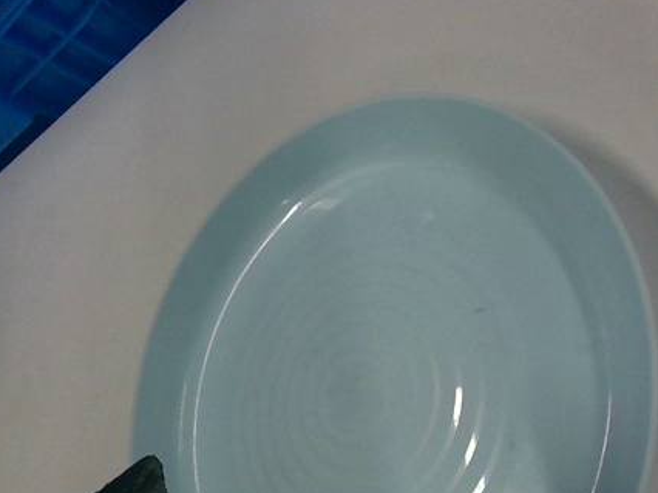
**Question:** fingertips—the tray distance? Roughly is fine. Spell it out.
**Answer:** Eighty-six millimetres

